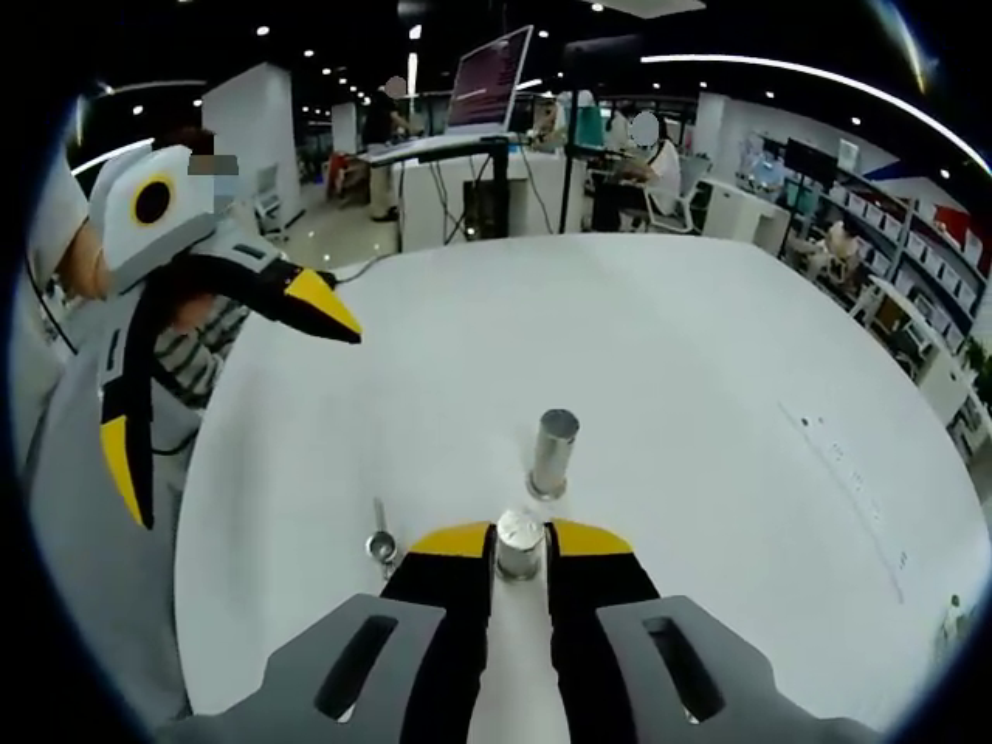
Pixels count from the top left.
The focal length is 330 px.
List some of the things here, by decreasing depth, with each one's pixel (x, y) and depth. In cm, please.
- office chair: [267, 205], 234.3 cm
- office chair: [693, 169], 171.7 cm
- metal measuring spoon: [382, 546], 11.1 cm

